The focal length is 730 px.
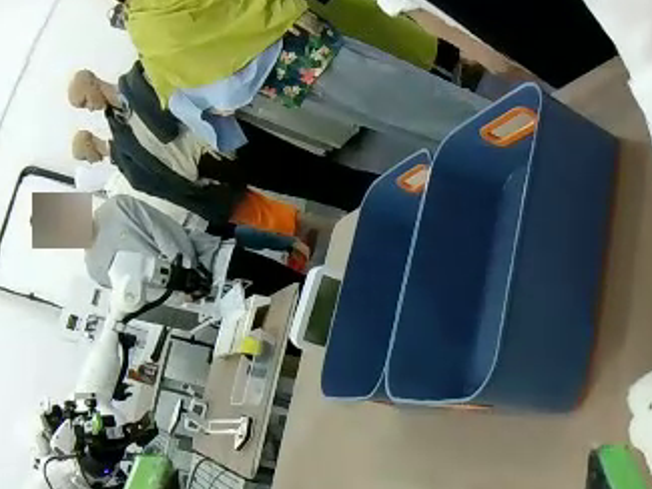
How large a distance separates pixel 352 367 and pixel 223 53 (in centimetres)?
161.0

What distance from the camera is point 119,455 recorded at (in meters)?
1.211

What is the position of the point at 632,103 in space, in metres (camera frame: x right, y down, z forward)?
(0.276, -0.132, 0.610)

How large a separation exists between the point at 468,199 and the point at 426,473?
0.988 feet

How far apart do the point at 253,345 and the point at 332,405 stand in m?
1.204

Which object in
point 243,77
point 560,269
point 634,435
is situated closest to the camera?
point 634,435

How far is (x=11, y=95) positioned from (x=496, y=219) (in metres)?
5.069

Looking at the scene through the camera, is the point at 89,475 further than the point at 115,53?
No

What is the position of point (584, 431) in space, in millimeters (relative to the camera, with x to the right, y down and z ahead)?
(202, 149, 534)

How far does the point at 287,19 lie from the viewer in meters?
2.202

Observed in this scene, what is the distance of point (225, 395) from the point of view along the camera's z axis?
8.064 feet

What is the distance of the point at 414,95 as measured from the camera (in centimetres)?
231.5

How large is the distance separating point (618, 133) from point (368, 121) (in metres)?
1.795

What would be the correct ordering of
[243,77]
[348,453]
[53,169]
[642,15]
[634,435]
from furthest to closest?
[53,169] → [243,77] → [348,453] → [634,435] → [642,15]

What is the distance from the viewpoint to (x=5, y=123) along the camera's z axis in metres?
4.957

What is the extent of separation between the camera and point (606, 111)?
0.644 metres

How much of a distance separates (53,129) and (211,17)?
3300 mm

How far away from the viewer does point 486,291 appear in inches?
29.05

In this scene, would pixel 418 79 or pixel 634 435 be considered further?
pixel 418 79

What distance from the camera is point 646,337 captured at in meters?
0.501

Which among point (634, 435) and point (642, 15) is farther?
point (634, 435)

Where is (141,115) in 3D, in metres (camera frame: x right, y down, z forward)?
(-0.766, -0.527, 2.897)

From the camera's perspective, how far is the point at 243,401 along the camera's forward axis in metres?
2.256
